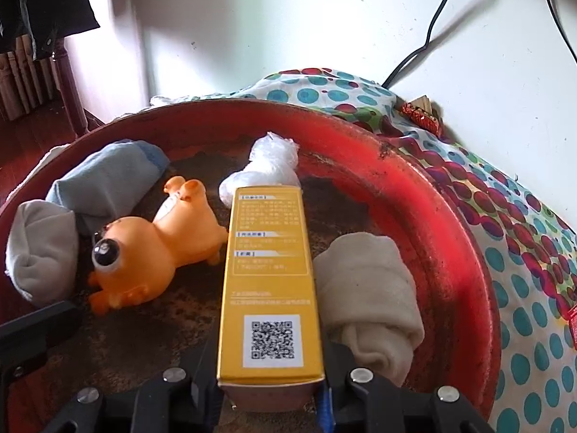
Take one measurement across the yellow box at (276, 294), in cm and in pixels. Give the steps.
Real span ≈ 3.1 cm
Opposite edges: (221, 300), (315, 291)
Span in pixels = √((315 − 221)² + (300 − 291)²) = 94 px
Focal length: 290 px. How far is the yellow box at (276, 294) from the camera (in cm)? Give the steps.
Distance = focal length × real span ÷ span in pixels = 290 × 3.1 ÷ 94 = 9.6 cm
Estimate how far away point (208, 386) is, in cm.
7.5
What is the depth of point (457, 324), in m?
0.144
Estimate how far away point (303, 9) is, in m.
0.343
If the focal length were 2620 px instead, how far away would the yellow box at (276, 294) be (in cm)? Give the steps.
Distance = focal length × real span ÷ span in pixels = 2620 × 3.1 ÷ 94 = 86.4 cm
